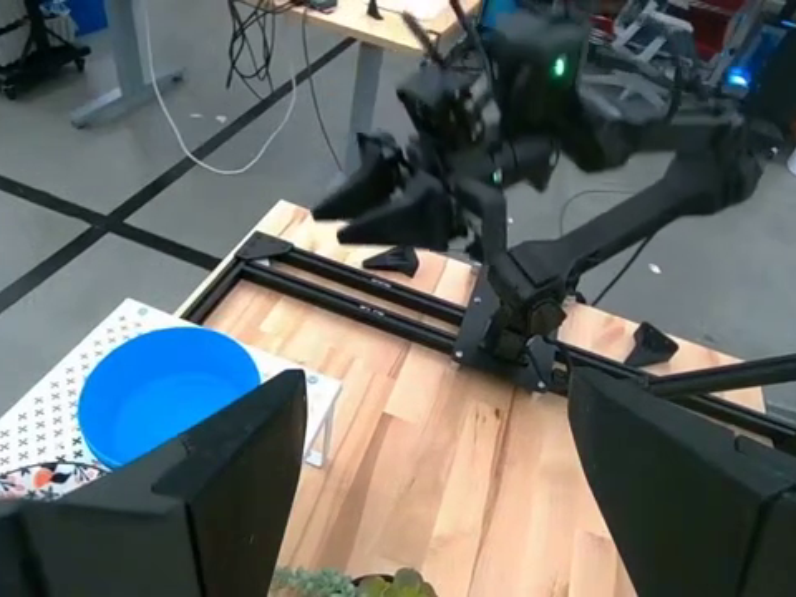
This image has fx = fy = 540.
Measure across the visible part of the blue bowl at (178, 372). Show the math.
True span ≈ 12.1 cm
Edges: (81, 430), (233, 341)
Apparent span = √((233 − 81)² + (430 − 341)²) = 176 px
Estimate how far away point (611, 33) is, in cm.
351.7
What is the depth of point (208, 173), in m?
2.403
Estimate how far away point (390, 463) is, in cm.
57.9
